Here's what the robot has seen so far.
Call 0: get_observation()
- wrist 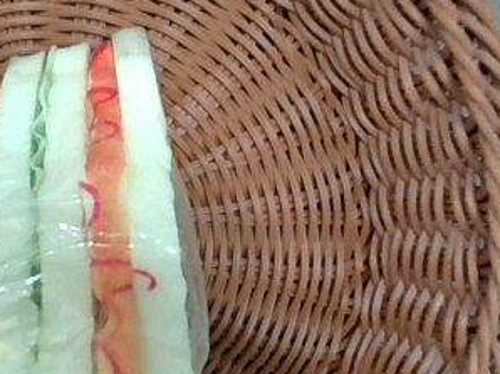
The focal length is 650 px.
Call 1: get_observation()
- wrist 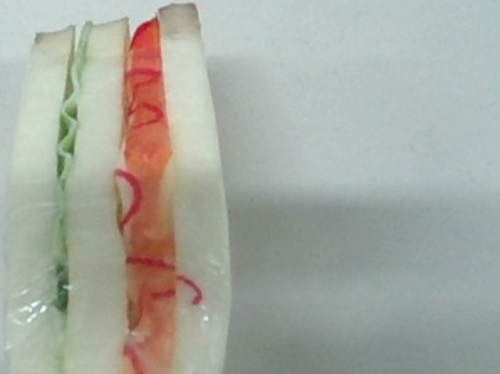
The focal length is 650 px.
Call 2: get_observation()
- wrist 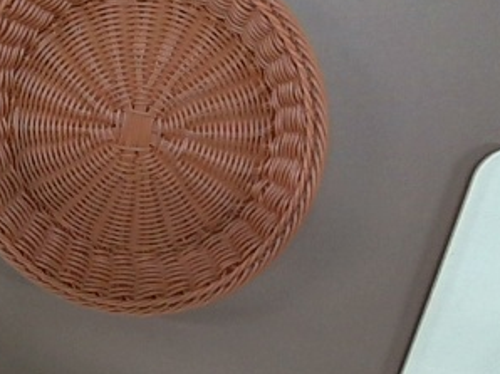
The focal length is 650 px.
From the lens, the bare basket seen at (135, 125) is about 531 millimetres away.
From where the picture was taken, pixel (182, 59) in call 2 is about 524 millimetres away.
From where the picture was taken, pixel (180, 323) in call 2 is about 585 millimetres away.
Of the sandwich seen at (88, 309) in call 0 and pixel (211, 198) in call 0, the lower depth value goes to the sandwich seen at (88, 309) in call 0.
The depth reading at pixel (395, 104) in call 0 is 220 millimetres.
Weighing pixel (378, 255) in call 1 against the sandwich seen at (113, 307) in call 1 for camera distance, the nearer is the sandwich seen at (113, 307) in call 1.
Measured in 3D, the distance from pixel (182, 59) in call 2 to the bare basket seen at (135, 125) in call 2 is 65 millimetres.
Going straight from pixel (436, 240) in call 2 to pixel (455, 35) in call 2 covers 172 millimetres.
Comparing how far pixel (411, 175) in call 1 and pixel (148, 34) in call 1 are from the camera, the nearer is pixel (148, 34) in call 1.
